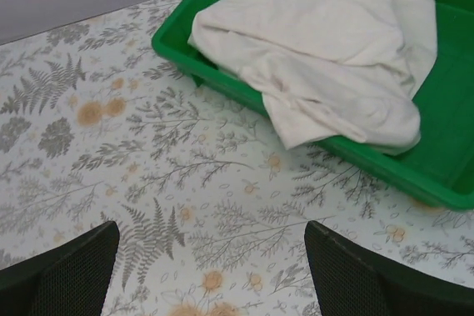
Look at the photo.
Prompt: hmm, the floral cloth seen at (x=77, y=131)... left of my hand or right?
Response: left

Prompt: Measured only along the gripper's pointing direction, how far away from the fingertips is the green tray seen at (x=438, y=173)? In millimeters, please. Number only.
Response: 135

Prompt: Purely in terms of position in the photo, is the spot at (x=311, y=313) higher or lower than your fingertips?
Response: lower

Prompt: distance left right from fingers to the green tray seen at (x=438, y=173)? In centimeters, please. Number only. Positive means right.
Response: +22.2

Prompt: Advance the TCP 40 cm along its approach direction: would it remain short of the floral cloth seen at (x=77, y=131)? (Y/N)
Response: N

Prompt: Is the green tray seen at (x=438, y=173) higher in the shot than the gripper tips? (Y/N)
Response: Y

